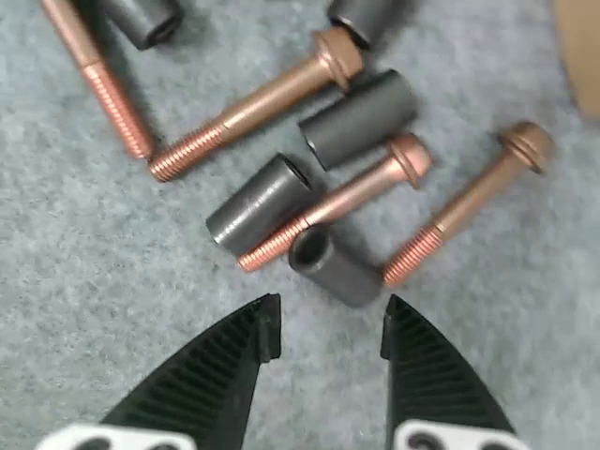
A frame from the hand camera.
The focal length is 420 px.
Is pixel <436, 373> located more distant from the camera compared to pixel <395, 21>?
no

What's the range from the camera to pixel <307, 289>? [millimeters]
approx. 167 mm

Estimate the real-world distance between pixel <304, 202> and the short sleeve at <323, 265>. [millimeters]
approx. 26 mm

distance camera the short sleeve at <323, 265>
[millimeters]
approx. 140 mm

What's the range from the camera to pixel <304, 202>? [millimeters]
approx. 152 mm

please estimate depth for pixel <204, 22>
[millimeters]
approx. 128 mm

